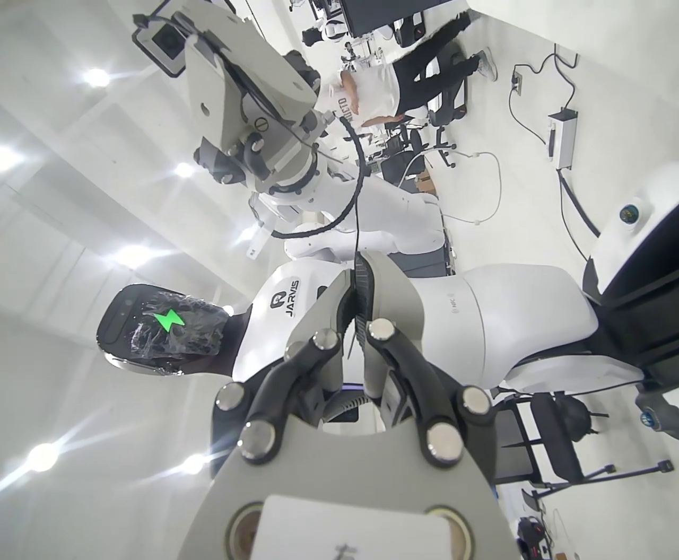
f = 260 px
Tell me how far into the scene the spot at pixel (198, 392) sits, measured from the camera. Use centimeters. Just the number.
364.4

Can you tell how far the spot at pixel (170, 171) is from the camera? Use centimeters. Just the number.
358.7

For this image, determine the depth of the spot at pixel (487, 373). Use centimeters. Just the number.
41.9

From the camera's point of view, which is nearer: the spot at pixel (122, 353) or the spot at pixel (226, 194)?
spot at pixel (122, 353)

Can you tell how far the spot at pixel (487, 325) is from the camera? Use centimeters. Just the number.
40.7

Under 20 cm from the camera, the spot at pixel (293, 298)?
no

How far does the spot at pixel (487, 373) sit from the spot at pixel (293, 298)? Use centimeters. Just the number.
34.9

